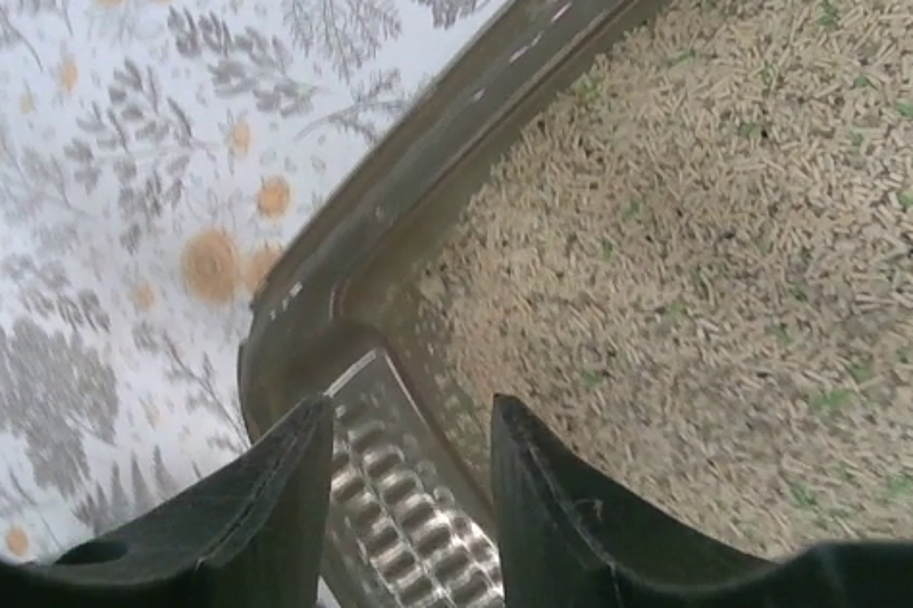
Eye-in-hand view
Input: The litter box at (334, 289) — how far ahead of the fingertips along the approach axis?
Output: About 91 mm.
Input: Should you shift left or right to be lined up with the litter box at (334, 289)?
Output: Left.
